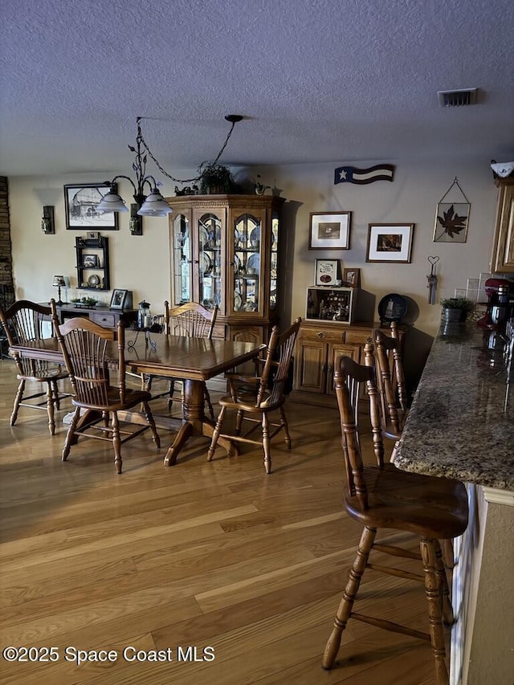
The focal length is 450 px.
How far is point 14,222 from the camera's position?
19.8 feet

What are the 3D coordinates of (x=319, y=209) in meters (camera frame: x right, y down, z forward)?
(0.63, -1.34, 4.61)

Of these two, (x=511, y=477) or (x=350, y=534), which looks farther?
(x=350, y=534)

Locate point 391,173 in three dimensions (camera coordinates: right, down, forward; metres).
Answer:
(1.26, -1.58, 4.27)

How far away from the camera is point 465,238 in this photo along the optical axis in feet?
13.5

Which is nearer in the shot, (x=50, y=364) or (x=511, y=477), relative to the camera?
(x=511, y=477)

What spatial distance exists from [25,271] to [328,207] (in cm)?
415

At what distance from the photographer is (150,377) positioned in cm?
388

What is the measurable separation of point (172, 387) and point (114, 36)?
2.70m

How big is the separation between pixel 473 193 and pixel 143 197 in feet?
9.37

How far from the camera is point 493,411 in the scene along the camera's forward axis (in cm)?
159

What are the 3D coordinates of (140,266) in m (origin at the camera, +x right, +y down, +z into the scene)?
(-1.40, -0.91, 5.45)

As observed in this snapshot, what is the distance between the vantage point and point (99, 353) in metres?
2.86

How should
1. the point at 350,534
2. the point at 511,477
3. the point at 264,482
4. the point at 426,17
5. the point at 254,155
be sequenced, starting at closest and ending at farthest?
the point at 511,477 < the point at 426,17 < the point at 350,534 < the point at 264,482 < the point at 254,155

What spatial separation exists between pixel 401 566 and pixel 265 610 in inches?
27.8

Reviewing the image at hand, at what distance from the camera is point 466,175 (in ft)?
13.2

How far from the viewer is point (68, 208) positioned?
5.67 metres

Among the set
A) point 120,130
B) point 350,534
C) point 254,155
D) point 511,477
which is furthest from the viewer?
point 254,155

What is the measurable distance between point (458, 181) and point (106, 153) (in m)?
3.26

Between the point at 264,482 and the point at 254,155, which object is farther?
the point at 254,155

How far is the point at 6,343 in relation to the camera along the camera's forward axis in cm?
586

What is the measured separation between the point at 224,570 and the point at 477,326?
287 centimetres

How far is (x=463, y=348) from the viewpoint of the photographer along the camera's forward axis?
9.28 feet
